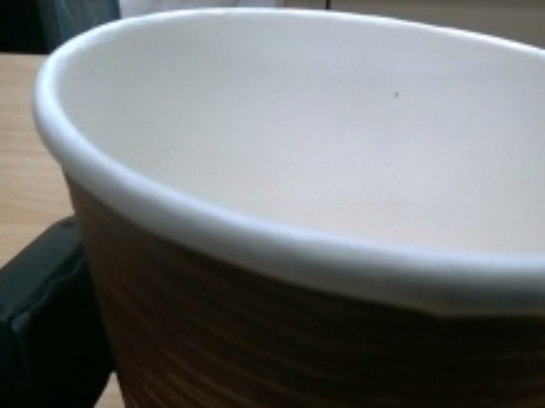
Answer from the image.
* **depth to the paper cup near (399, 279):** 0.043 m.
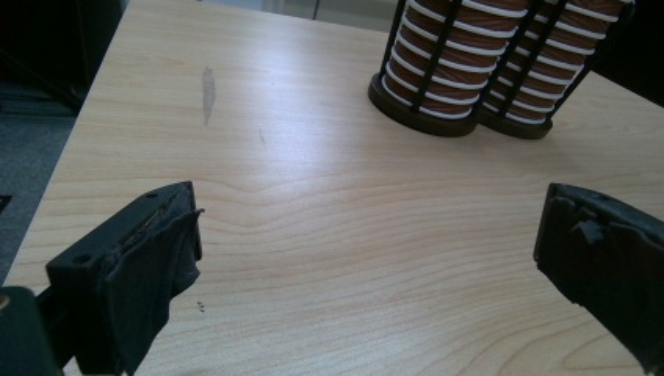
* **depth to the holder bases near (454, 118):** 0.292 m.
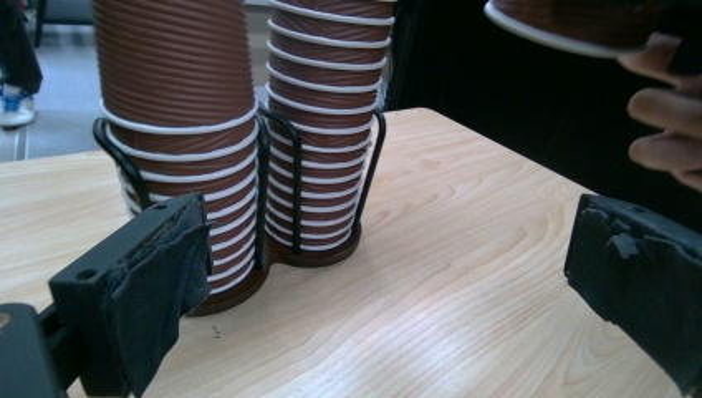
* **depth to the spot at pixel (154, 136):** 0.187 m.
